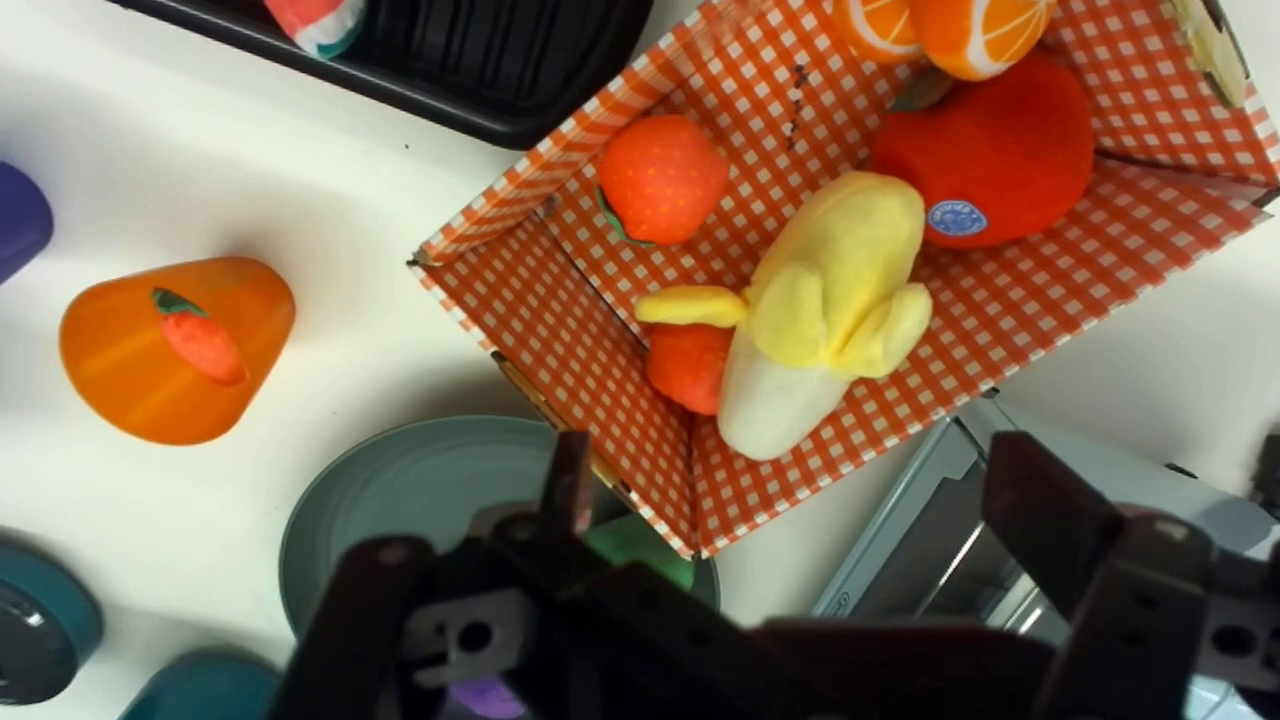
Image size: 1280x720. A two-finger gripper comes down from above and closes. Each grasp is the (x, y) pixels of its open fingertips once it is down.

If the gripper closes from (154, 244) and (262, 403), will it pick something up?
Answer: Yes

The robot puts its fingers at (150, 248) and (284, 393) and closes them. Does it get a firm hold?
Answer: Yes

